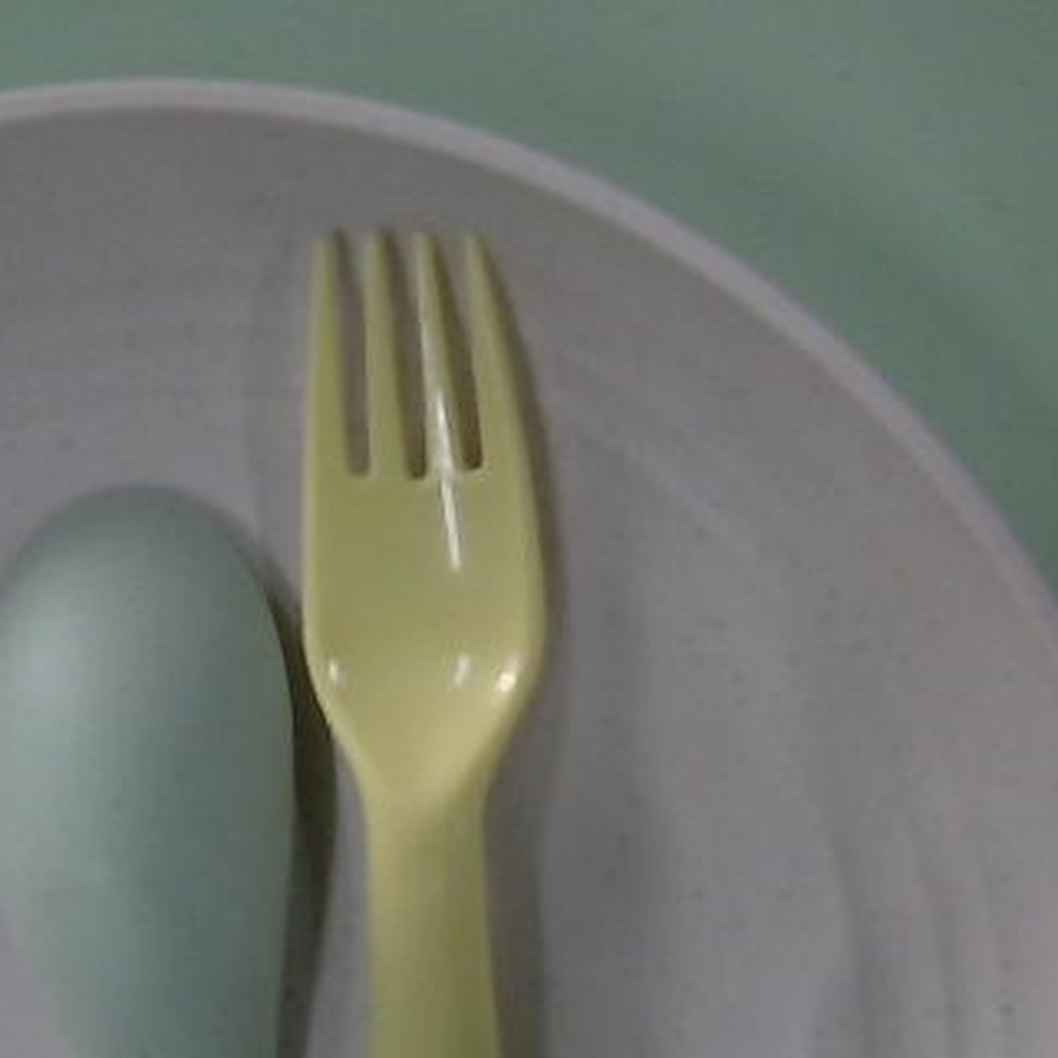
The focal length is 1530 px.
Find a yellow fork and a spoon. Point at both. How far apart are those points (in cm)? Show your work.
Yellow fork: pixel (423, 660), depth: about 15.9 cm
Spoon: pixel (140, 792), depth: about 15.7 cm
Offset in the image plane: about 3.2 cm
Depth offset = 15.9 - 15.7 = 0.2 cm
Total distance = sqrt(offset in the image plane^2 + depth offset^2) = sqrt(3.2^2 + 0.2^2) = 3.2 cm
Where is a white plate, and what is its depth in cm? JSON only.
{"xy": [835, 891], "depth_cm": 16.0}
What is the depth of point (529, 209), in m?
0.14
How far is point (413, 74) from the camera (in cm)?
16.5
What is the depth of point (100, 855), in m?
0.16
